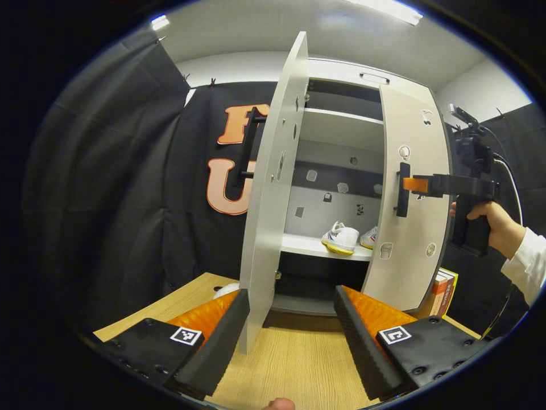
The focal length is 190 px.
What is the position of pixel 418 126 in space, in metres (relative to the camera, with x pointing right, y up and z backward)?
(0.423, 0.275, -0.363)

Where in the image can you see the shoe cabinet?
(348, 74)

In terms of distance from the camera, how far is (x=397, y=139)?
377 millimetres

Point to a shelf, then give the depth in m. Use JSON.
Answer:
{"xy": [320, 249], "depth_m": 0.463}

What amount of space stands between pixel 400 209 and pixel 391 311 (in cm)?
33.5

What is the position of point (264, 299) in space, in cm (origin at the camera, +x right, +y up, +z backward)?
(-2.0, -20.8, -31.0)

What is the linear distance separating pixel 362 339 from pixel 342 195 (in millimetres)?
691

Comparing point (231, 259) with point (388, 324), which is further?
point (231, 259)

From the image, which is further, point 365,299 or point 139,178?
point 139,178

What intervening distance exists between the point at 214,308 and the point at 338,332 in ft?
1.892

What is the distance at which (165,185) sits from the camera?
2.779 feet

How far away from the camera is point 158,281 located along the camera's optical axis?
0.791m

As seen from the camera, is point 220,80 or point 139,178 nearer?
point 139,178

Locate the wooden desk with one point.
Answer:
(297, 364)

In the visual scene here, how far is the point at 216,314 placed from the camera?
3.77 inches

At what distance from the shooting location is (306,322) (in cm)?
50.7

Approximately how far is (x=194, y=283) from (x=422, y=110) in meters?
1.229

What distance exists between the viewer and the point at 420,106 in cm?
35.9

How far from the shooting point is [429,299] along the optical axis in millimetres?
333

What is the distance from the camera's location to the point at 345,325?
91 millimetres
